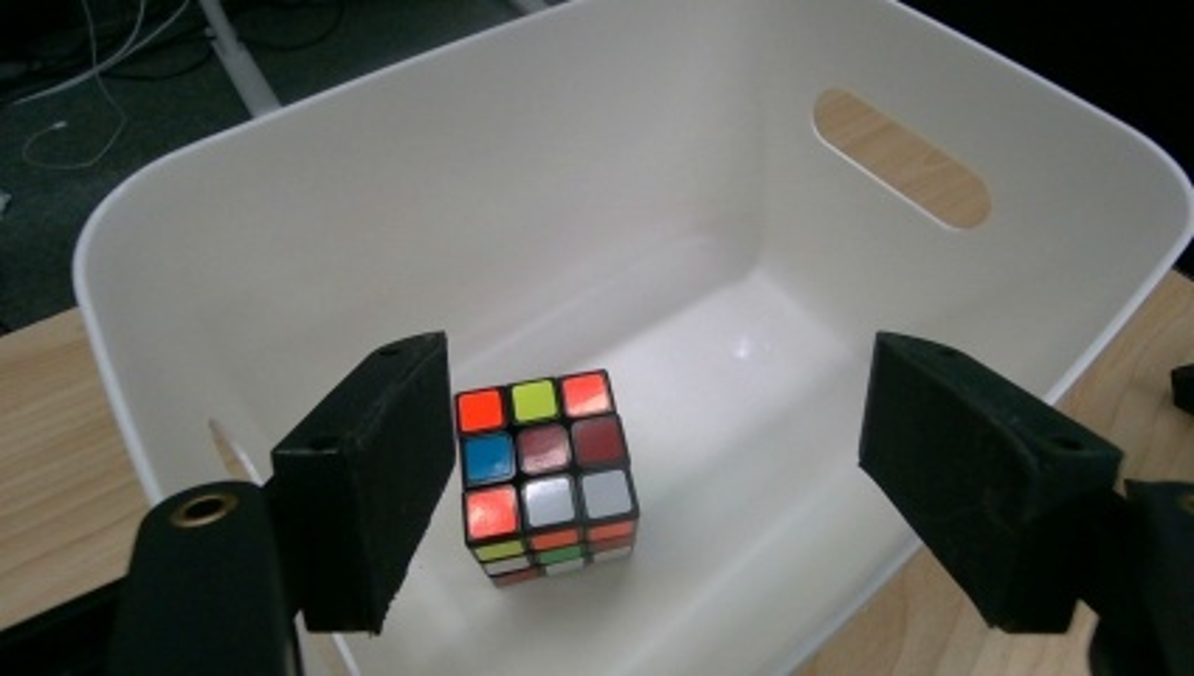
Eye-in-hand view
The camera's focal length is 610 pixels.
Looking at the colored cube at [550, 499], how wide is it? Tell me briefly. The colored cube at [550, 499] is roughly 5.4cm across.
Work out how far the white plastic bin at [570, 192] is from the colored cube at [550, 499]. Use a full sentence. Taking depth into account, the white plastic bin at [570, 192] and the colored cube at [550, 499] are 13.4cm apart.
